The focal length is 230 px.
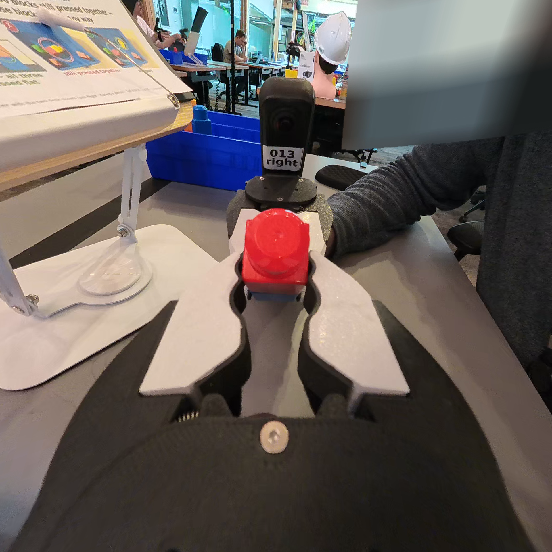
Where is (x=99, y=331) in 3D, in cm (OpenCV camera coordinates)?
(-17.5, 5.5, 22.9)

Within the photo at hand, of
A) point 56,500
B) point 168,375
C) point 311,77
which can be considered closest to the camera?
point 56,500

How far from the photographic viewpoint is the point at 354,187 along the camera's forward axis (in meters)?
0.41

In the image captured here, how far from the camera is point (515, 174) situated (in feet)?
0.90

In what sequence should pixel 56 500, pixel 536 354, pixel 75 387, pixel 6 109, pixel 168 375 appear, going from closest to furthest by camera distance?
1. pixel 56 500
2. pixel 168 375
3. pixel 6 109
4. pixel 75 387
5. pixel 536 354

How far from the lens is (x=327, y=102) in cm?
148.1

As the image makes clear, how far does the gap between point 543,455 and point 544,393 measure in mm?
79

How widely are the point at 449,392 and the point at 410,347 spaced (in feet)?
0.05

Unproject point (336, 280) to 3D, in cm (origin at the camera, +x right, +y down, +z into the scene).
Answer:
(2.7, 0.2, 10.4)

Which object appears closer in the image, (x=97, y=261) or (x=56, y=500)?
(x=56, y=500)

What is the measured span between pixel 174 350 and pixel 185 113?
0.30m

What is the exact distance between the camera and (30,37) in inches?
6.22

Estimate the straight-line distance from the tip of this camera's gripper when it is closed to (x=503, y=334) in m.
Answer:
0.34

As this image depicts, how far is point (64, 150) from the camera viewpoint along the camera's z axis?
0.15 metres

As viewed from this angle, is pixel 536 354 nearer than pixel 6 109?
No

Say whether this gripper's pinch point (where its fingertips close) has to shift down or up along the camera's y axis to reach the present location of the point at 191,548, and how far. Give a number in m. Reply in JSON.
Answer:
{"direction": "down", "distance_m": 0.053}

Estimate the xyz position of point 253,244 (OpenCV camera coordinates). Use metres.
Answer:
(-0.009, -0.013, 0.094)

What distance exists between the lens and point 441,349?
266 millimetres

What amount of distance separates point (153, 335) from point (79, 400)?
182mm

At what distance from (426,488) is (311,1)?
7.59 meters

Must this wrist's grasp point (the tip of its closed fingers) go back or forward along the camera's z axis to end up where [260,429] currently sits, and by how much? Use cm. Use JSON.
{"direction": "back", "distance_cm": 9.2}

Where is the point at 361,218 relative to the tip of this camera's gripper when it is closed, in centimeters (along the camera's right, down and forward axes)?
(13.3, -7.9, 21.8)

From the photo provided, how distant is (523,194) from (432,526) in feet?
1.17

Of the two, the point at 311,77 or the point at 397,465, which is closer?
the point at 397,465

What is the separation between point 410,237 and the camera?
44.2cm

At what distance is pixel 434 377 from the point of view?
2.56 inches

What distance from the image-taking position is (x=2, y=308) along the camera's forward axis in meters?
0.23
